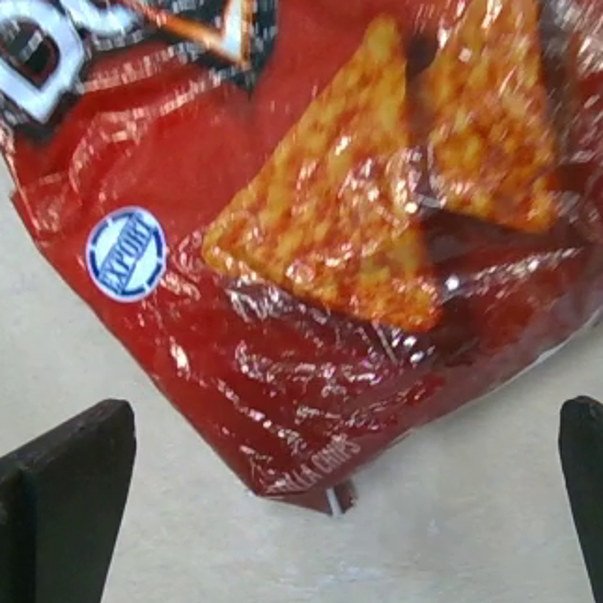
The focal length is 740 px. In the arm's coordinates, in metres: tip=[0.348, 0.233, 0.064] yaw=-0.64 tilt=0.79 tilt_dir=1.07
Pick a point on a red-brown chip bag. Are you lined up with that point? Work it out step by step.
Red-brown chip bag: at (348, 139)
Spot straight below the gripper: (361, 388)
Gap right in the picture ≈ -0.002 m
Gap up in the picture ≈ 0.058 m
Picture right, in the arm's axes = (cos(yaw), sin(yaw)) = (cos(-0.64), sin(-0.64)) = (0.802, -0.597)
Picture up, in the arm's axes = (-sin(yaw), cos(yaw)) = (0.597, 0.802)
Move = gap right · picture right + gap up · picture up = -0.002 · (0.802, -0.597) + 0.058 · (0.597, 0.802) = (0.033, 0.048) m
Target = tip + move = (0.348, 0.233) + (0.033, 0.048) = (0.381, 0.281) m
Length of the move = √(0.033² + 0.048²) = 0.058 m
Lined up (within 0.02 m)? 0.058 ≥ 0.02, so no
